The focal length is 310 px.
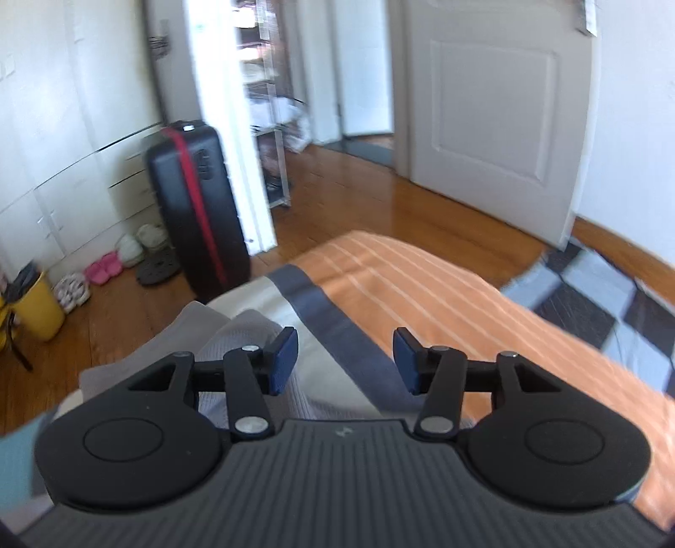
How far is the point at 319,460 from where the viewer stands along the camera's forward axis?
0.051 meters

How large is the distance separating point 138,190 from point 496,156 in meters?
1.651

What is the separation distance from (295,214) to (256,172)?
399 millimetres

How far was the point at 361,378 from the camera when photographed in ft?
0.665

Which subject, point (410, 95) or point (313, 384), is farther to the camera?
point (410, 95)

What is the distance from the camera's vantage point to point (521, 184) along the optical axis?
1031 mm

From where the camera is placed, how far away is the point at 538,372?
0.078 meters

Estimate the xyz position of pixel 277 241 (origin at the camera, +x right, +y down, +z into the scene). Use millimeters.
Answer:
(-261, -89, 1224)

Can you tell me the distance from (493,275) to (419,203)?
1.810 ft

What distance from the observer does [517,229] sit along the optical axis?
1.124m

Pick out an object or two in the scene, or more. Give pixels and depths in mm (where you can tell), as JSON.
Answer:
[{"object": "dark grey band", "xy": [312, 304]}, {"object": "yellow bin", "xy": [38, 307]}, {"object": "red strap", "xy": [194, 202], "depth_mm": 755}, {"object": "black-and-white checkered blanket", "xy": [598, 295], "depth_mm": 784}, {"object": "white door", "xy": [498, 118], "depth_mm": 991}, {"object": "pale grey ribbed garment", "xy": [236, 342]}]

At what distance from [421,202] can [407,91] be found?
54.3 centimetres

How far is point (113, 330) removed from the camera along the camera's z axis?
886 mm

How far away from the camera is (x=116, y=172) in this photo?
3.903 ft

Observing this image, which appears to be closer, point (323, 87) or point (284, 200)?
point (284, 200)

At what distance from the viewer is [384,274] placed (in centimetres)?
29.6

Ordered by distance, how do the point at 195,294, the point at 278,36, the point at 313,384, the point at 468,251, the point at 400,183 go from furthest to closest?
1. the point at 278,36
2. the point at 400,183
3. the point at 468,251
4. the point at 195,294
5. the point at 313,384

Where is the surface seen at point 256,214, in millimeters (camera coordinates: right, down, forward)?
(-308, -176, 1069)
